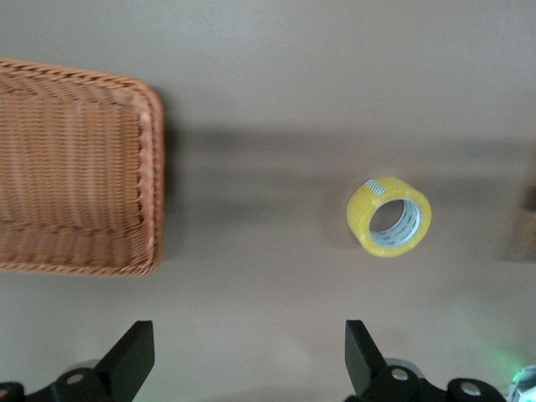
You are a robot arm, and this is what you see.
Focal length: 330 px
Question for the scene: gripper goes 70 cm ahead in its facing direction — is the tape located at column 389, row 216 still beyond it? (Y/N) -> N.
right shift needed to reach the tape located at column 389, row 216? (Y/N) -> Y.
